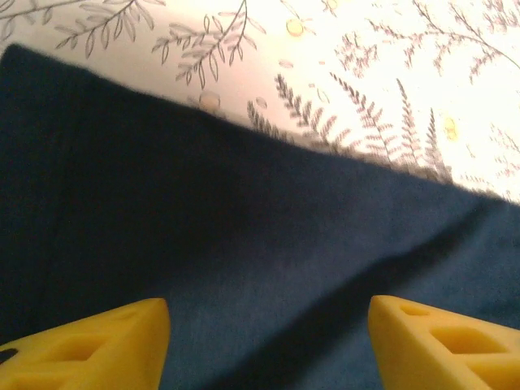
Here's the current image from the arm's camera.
> From the tips of the fingers, how far forward along the approach axis is the cloth located at 403,85, in cm?
~10.5 cm.
> How do I get my jaws over to the navy garment located at 138,197? Need all three directions. In cm, please.
4.4 cm to the left; 2.4 cm up; 2.7 cm forward.
> For alignment with the cloth located at 403,85, what lateral step should the arm take, in cm?
7.2 cm to the right.
> What vertical correction in the tool frame aligns the tool tip with the cloth located at 403,85, in cm?
5.2 cm up.
